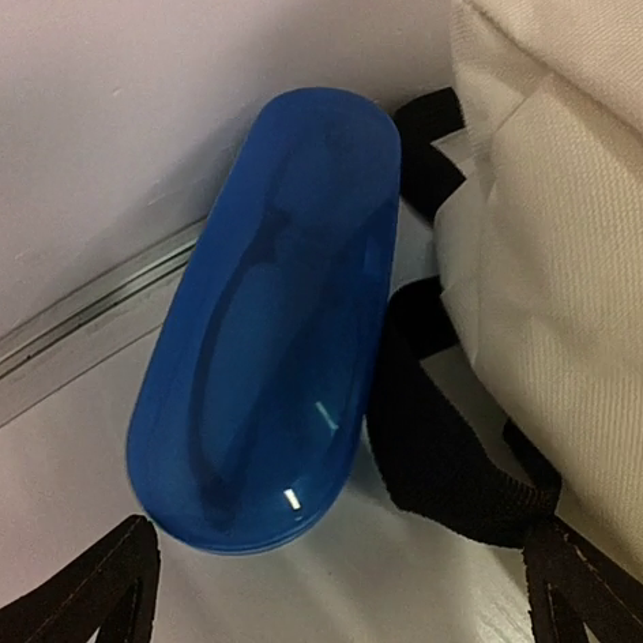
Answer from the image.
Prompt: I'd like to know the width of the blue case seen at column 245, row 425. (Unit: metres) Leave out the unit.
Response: 0.053

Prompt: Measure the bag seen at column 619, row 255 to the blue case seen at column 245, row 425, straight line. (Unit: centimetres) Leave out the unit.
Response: 8.2

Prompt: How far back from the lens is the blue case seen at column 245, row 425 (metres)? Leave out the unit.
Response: 0.098

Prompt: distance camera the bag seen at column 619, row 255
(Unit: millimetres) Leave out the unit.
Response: 70

